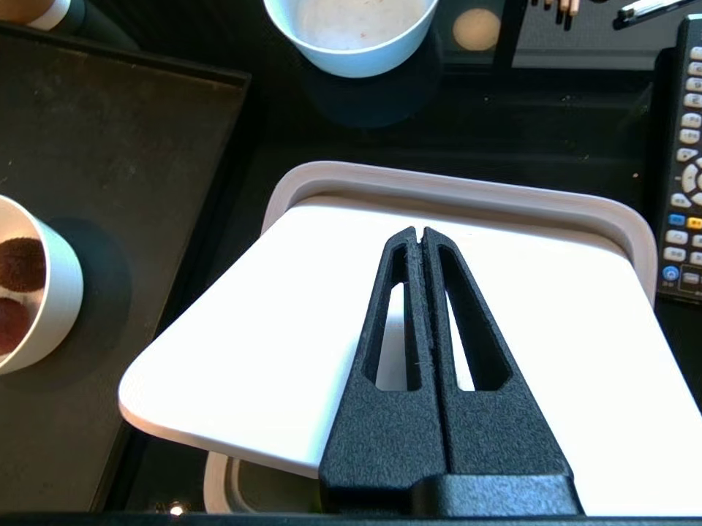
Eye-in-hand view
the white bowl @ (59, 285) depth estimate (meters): 0.278
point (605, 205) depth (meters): 0.158
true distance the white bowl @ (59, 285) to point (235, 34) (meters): 0.204
